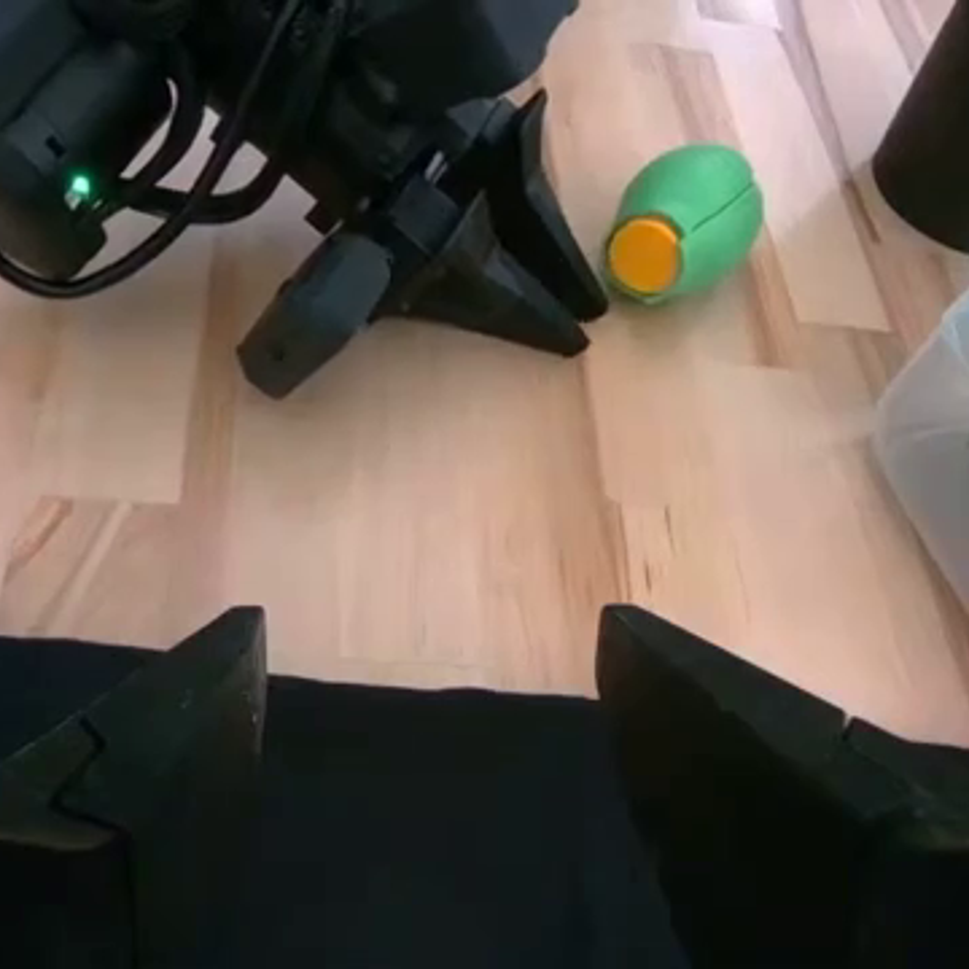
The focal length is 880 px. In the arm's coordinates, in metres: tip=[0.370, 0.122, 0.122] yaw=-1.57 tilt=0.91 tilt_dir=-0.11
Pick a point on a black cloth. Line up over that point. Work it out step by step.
Black cloth: pixel (450, 851)
Going straight down, the gripper lands at: (341, 826)
Gap right in the image ≈ 0.028 m
Gap up in the image ≈ -0.005 m
Image right, in the arm's axes = (cos(yaw), sin(yaw)) = (cos(-1.57), sin(-1.57)) = (0.001, -1.000)
Image up, in the arm's axes = (-sin(yaw), cos(yaw)) = (1.000, 0.001)
Move = gap right · image right + gap up · image up = 0.028 · (0.001, -1.000) + (-0.005) · (1.000, 0.001) = (-0.005, -0.028) m
Target = tip + move = (0.370, 0.122) + (-0.005, -0.028) = (0.365, 0.094) m
Length of the move = √((-0.005)² + (-0.028)²) = 0.028 m
Already lined up (within 0.02 m)? 0.028 ≥ 0.02, so no
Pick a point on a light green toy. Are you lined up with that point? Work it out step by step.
Light green toy: pixel (687, 219)
Going straight down, the gripper lands at: (341, 826)
Gap right in the image ≈ 0.118 m
Gap up in the image ≈ 0.202 m
Image right, in the arm's axes = (cos(yaw), sin(yaw)) = (cos(-1.57), sin(-1.57)) = (0.001, -1.000)
Image up, in the arm's axes = (-sin(yaw), cos(yaw)) = (1.000, 0.001)
Move = gap right · image right + gap up · image up = 0.118 · (0.001, -1.000) + 0.202 · (1.000, 0.001) = (0.202, -0.118) m
Target = tip + move = (0.370, 0.122) + (0.202, -0.118) = (0.572, 0.004) m
Length of the move = √(0.202² + (-0.118)²) = 0.234 m
Lined up (within 0.02 m)? 0.234 ≥ 0.02, so no
